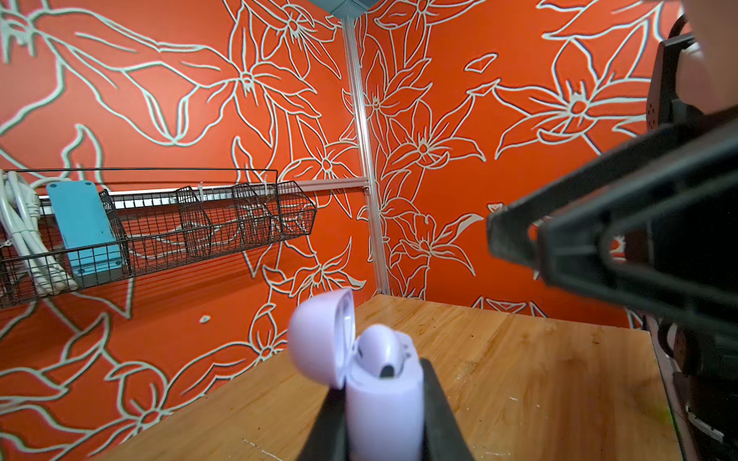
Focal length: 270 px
<question>Say the depth of the surface at (632, 19). Measure in centimeters. Tell me briefly.</question>
<answer>About 50.4 centimetres from the camera.</answer>
<question>Any idea how far the surface at (632, 19) is from the surface at (91, 58) in centimeters? Tell me briefly.</question>
<answer>About 102.8 centimetres.</answer>
<question>Estimate the camera's range to the surface at (618, 50). Measure in centimeters. Answer in a sentence.</question>
<answer>Its depth is about 52.4 centimetres.</answer>
<question>What's the depth to the surface at (613, 109) in centimeters? Tell me briefly.</question>
<answer>Estimated at 54.7 centimetres.</answer>
<question>As seen in the photo, which lies farther from the camera: the surface at (134, 70) or the surface at (79, 256)? Answer in a sentence.</question>
<answer>The surface at (134, 70), it's more distant.</answer>
<question>Compute the depth of the surface at (91, 58) in camera coordinates. Measure in centimeters. Tell me briefly.</question>
<answer>49.6 centimetres from the camera.</answer>
<question>For this image, determine the depth of the surface at (342, 448). Measure in centimeters. Tell me briefly.</question>
<answer>6.7 centimetres or so.</answer>
